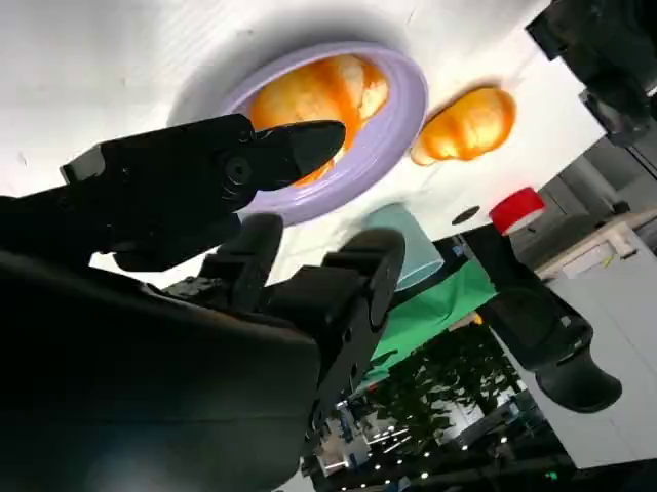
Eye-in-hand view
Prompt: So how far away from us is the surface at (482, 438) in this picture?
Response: about 4.28 meters

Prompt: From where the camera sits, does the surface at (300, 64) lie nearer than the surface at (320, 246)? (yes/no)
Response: yes

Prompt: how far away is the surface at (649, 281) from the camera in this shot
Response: about 2.02 meters

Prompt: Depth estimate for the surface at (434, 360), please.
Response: about 4.47 meters

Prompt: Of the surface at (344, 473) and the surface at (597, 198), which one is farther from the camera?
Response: the surface at (344, 473)

